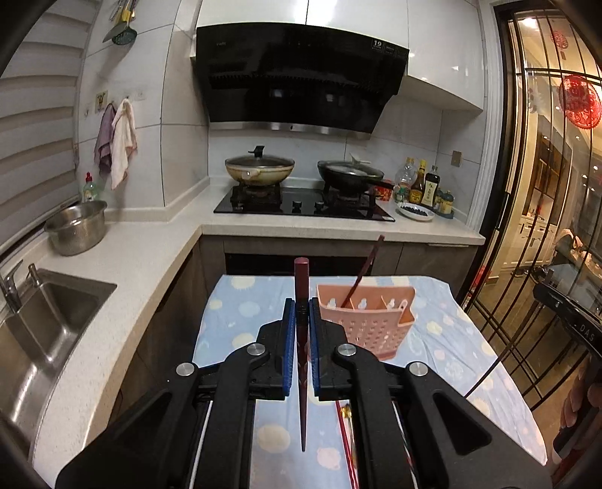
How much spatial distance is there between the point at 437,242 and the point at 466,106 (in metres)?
0.818

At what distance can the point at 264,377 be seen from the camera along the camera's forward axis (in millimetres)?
68

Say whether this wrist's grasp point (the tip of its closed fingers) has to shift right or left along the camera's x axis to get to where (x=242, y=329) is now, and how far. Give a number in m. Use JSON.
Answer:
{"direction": "left", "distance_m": 0.121}

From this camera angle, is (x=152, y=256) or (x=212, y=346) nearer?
(x=212, y=346)

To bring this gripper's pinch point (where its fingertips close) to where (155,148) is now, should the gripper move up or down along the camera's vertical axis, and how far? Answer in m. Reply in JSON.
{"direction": "up", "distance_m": 0.361}

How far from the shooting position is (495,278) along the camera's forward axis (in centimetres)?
196.1

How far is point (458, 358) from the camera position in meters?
0.389

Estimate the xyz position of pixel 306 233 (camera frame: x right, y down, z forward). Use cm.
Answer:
(1.7, -3.8, 81.7)

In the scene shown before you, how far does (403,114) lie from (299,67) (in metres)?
0.766

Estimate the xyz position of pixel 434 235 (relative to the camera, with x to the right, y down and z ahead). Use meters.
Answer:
(0.568, -0.038, 0.873)

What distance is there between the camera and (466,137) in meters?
0.980

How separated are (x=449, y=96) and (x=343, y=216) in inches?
34.54

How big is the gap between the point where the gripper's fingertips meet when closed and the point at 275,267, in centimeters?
76.5

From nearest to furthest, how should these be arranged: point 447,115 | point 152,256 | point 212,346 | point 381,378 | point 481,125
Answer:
point 381,378 < point 212,346 < point 152,256 < point 481,125 < point 447,115

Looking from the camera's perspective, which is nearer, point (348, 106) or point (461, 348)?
point (461, 348)

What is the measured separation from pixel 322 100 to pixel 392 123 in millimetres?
493

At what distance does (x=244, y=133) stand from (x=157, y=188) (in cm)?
65.3

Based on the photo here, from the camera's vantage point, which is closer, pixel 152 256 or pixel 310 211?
pixel 152 256

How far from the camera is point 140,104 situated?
54.1cm

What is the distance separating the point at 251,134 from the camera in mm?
1162

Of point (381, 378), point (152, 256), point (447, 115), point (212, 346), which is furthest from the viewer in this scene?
point (447, 115)

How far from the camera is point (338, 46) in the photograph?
666mm

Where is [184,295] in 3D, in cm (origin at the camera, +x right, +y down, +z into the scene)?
(-36.1, 15.9, 64.1)

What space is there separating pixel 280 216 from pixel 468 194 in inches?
40.72

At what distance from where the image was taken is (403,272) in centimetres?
96.4

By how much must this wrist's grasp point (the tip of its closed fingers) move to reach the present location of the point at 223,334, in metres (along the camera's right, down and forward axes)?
(-0.157, 0.148, 0.294)

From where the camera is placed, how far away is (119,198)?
26.77 inches
